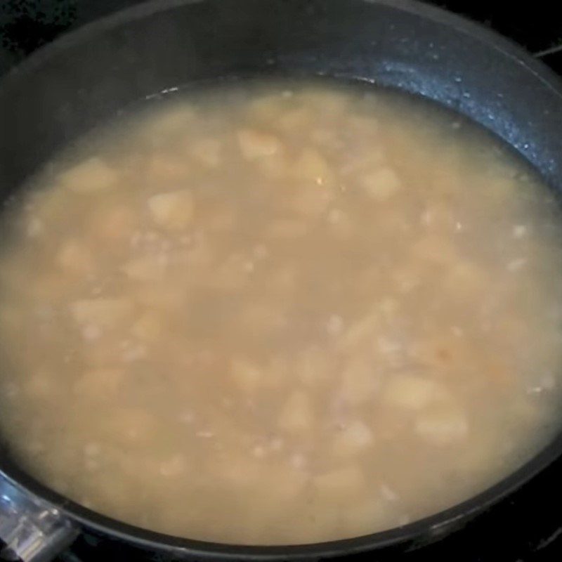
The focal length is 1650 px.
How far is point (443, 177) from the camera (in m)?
0.811
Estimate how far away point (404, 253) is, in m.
0.771
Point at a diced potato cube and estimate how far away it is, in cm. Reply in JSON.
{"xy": [412, 391], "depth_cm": 70.5}
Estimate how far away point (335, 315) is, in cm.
74.3
